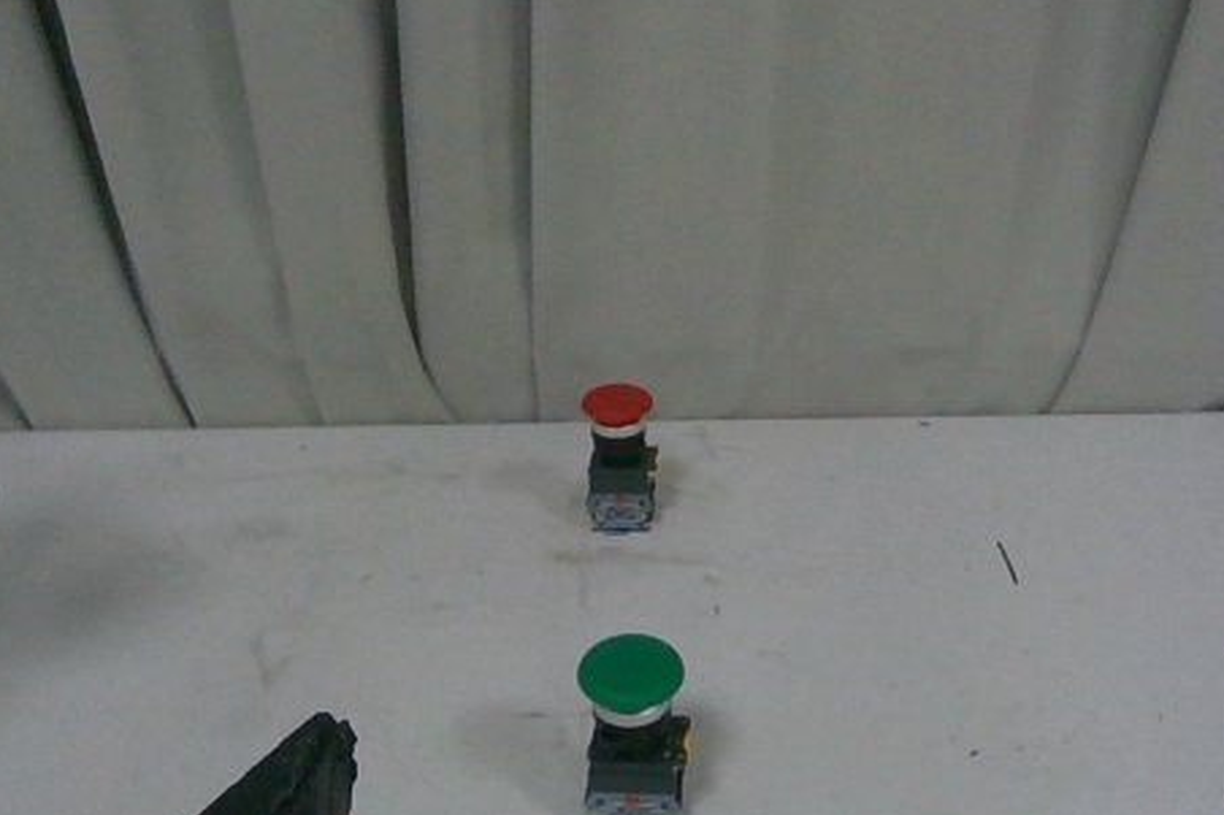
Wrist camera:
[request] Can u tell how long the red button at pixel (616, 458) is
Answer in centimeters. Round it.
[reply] It's about 8 cm long.
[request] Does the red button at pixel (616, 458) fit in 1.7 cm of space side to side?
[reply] No.
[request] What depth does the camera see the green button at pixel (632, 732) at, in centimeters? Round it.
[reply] That's 38 cm.
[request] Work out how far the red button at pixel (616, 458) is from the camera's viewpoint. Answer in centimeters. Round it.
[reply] About 57 cm from the camera.
